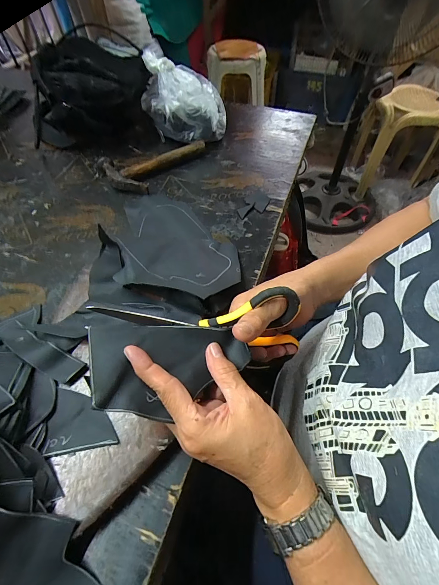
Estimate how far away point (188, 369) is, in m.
0.23
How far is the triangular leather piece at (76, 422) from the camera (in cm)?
26.4
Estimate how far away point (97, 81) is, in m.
0.50
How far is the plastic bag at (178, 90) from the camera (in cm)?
55.9
